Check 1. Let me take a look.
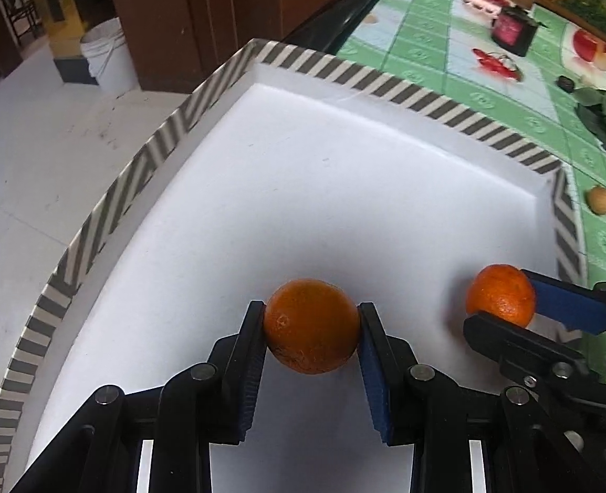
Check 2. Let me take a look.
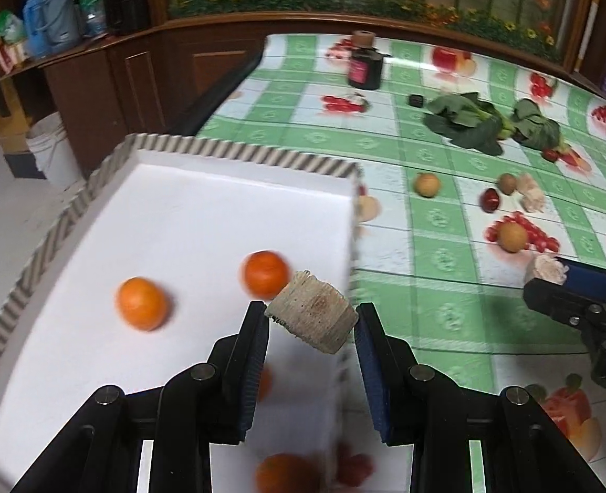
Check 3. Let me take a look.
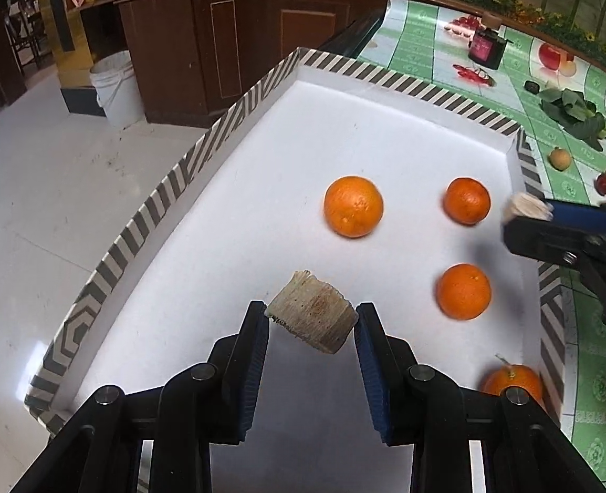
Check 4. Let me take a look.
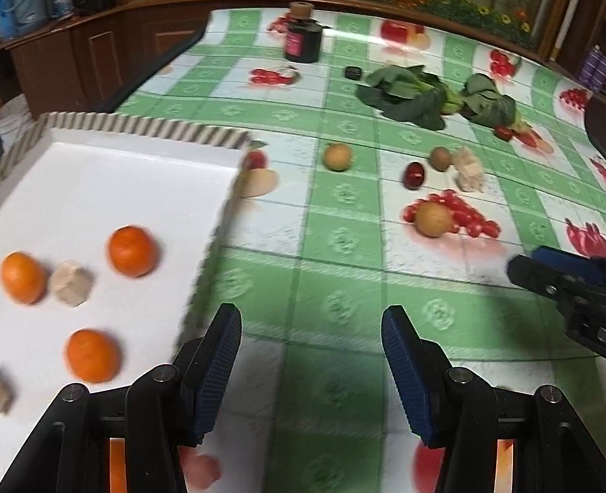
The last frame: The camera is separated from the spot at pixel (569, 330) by 10.6 centimeters.
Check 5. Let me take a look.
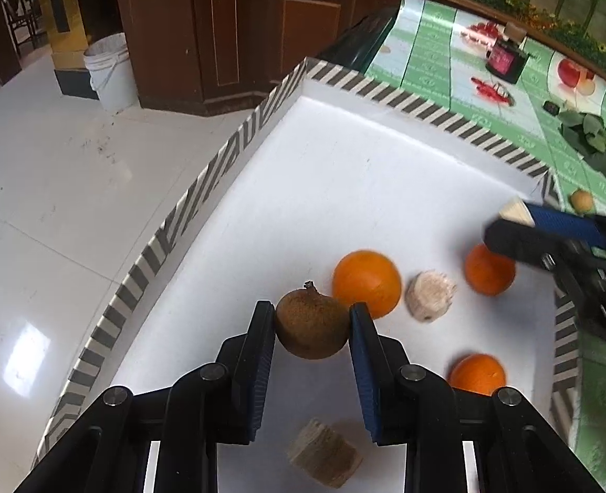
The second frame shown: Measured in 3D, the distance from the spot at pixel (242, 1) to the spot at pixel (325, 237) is 121.5 centimeters.
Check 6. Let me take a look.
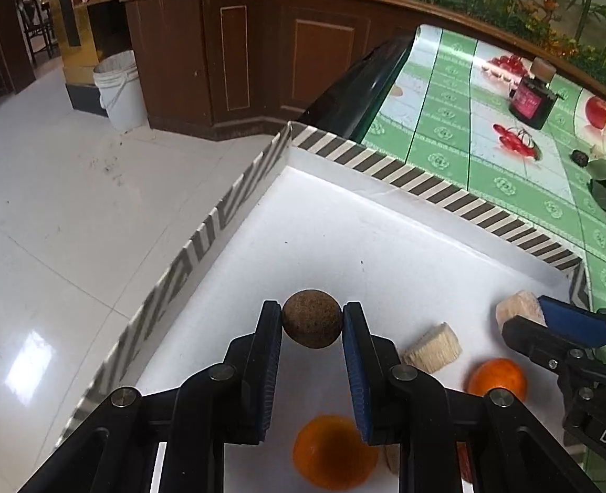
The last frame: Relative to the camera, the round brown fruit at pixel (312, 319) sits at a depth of 11.5 centimeters.
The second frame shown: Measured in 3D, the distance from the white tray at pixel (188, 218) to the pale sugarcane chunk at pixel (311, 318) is 18.7 centimeters.
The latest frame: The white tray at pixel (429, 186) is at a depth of 18.4 centimeters.
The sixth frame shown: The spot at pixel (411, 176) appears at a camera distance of 18.5 centimeters.
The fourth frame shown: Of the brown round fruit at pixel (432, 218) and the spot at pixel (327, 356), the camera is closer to the spot at pixel (327, 356).
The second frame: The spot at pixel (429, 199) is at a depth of 29.4 centimeters.
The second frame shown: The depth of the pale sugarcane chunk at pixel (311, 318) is 10.6 centimeters.
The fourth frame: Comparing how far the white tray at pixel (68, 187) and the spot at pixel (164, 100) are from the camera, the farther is the spot at pixel (164, 100).
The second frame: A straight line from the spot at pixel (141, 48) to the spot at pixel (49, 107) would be 88.7 centimeters long.
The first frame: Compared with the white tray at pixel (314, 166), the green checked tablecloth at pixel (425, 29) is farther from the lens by 12.6 centimeters.
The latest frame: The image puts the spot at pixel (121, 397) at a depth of 6.8 centimeters.
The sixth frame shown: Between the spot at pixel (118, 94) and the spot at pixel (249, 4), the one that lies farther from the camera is the spot at pixel (118, 94).
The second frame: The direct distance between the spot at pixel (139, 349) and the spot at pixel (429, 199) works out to 27.8 centimeters.
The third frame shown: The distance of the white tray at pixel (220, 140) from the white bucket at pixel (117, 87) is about 165.5 centimeters.
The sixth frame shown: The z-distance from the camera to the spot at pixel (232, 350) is 9.5 centimeters.
